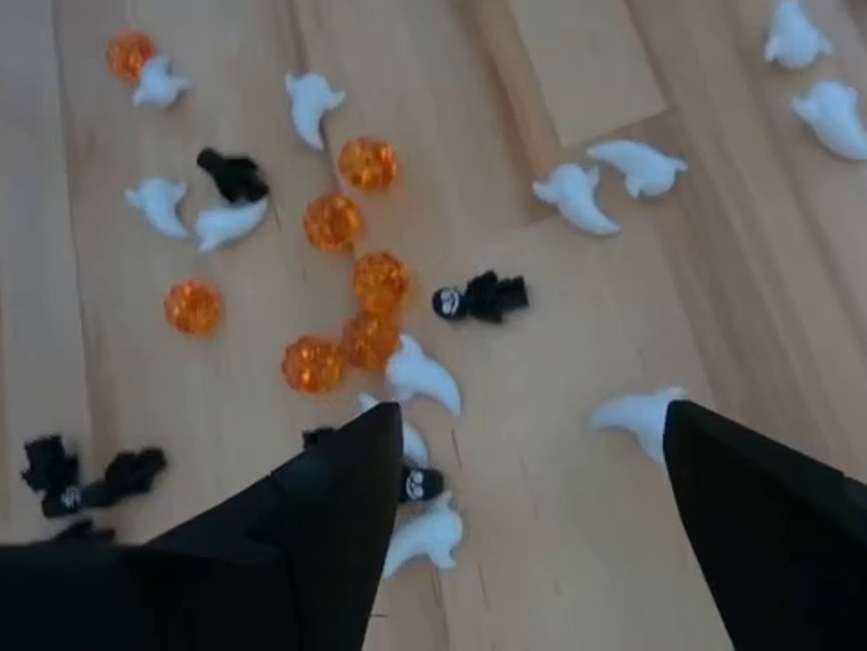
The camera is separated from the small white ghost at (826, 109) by 20.1 cm.
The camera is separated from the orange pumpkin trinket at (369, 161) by 23.8 cm.
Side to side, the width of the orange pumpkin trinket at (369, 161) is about 2.3 cm.
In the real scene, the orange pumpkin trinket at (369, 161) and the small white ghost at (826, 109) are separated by 16.8 cm, point to point.
